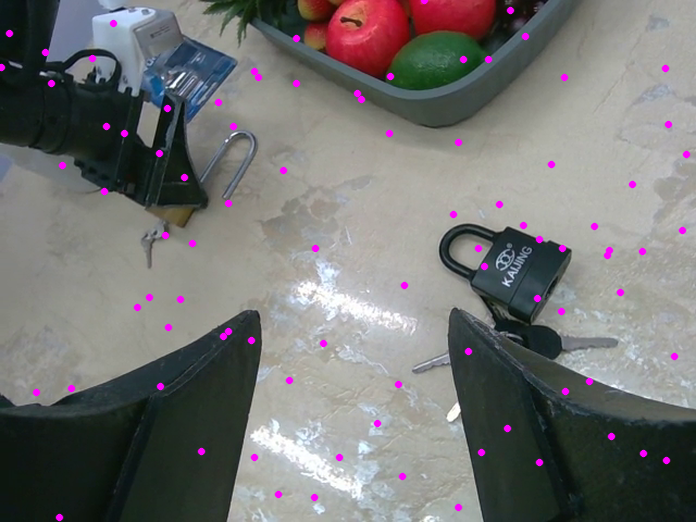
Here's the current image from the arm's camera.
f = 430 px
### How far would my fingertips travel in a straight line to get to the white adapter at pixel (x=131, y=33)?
32.8 centimetres

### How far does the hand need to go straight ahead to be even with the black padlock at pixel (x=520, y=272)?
10.1 centimetres

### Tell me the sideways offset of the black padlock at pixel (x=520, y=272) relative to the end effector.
right 11.2 centimetres

